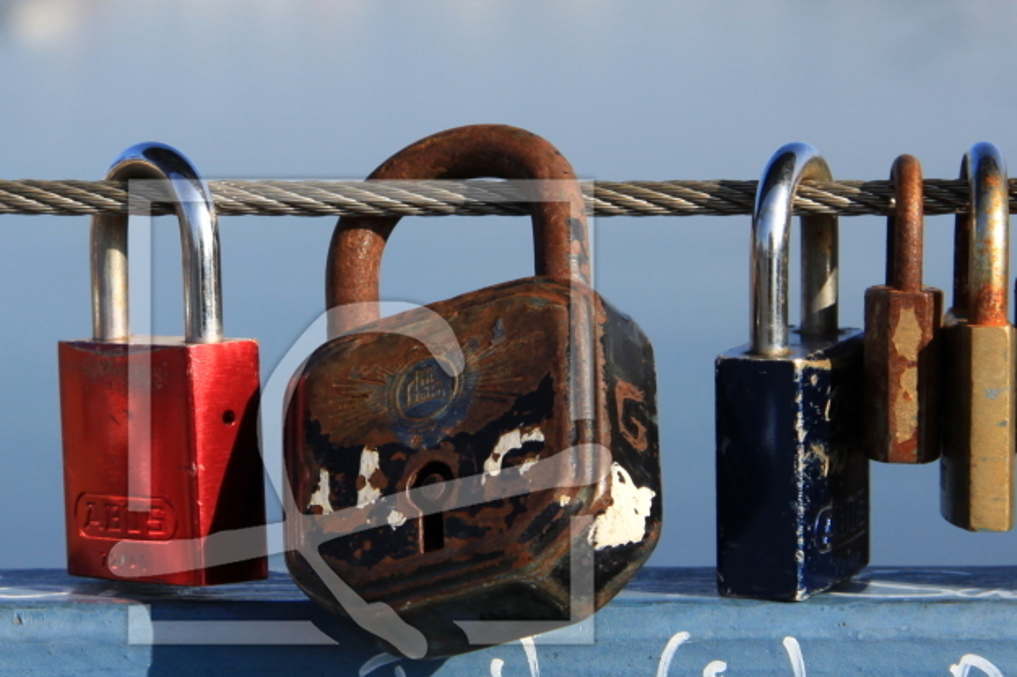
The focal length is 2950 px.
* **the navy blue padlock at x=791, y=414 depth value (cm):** 52
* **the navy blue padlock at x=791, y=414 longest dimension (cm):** 8
